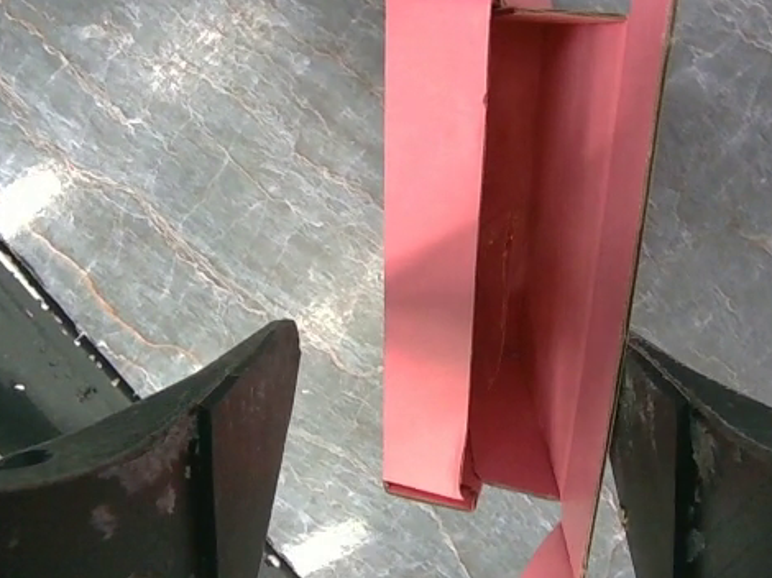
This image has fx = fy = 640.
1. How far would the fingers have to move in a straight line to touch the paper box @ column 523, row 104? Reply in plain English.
That's about 8.4 cm.
